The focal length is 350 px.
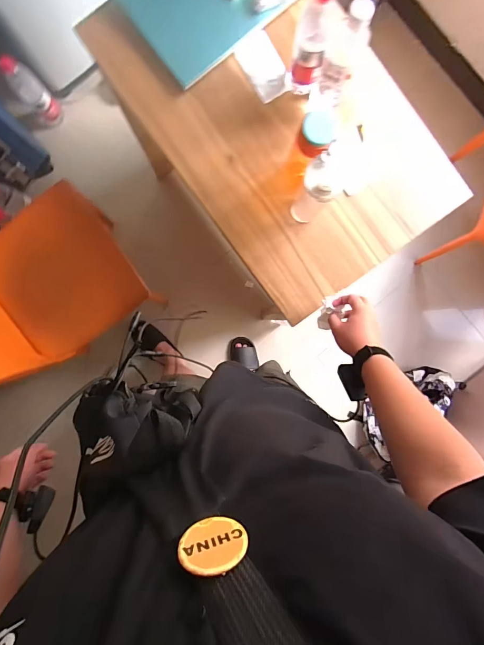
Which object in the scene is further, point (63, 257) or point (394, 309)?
point (394, 309)

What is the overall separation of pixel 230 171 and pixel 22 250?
712 millimetres

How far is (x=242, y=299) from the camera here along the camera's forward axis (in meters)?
1.532

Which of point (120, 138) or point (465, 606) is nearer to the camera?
point (465, 606)

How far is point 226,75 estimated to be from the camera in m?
0.768

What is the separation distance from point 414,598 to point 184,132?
2.767ft

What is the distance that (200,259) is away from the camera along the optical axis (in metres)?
1.468

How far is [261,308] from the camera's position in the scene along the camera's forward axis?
1538mm

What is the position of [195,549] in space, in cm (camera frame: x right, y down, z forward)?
(-2.9, 14.0, 20.7)

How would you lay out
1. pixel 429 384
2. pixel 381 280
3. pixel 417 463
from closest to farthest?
pixel 417 463, pixel 429 384, pixel 381 280

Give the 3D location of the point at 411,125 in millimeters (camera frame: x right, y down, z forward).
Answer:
(358, -419, 765)

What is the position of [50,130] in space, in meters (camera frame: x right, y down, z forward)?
(-0.840, -0.840, 1.524)

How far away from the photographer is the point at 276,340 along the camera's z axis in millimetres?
1542

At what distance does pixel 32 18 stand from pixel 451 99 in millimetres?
1627

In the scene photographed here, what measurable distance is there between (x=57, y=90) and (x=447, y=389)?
6.557ft

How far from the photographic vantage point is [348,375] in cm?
62.8

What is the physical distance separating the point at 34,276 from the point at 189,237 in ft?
1.965

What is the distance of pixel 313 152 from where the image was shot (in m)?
0.610

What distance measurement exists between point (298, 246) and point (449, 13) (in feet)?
5.569

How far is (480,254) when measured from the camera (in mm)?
1702

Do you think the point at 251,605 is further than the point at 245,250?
No

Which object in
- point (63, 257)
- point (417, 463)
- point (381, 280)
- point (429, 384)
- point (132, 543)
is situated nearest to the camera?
point (132, 543)

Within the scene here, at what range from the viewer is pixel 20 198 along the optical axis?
4.400 feet
